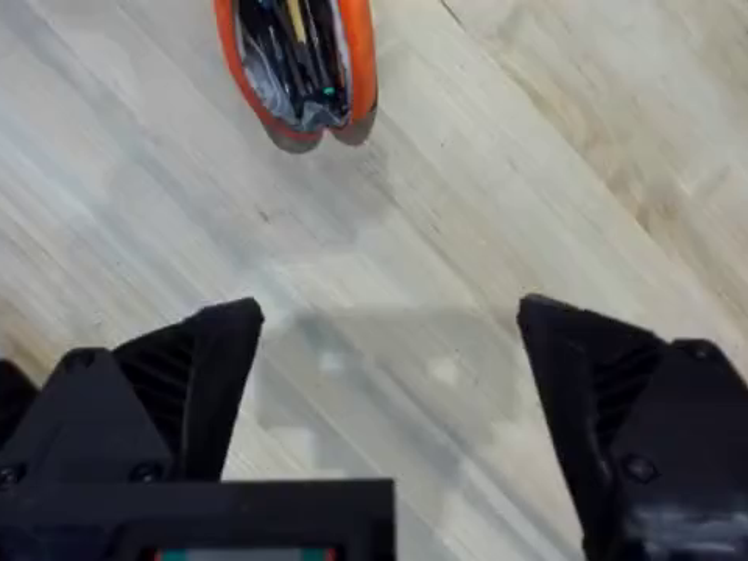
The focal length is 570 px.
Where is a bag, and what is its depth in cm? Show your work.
Pixel: (354, 45)
Edge pixels: (232, 77), (376, 77)
Apparent size = 376 - 232 = 144 px
Physical size ~ 8.7 cm
Depth = focal length * physical size / apparent size = 570 * 8.7 / 144 = 34.4 cm
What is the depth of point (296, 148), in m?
0.42
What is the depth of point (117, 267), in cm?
40.6
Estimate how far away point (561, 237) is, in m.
0.44
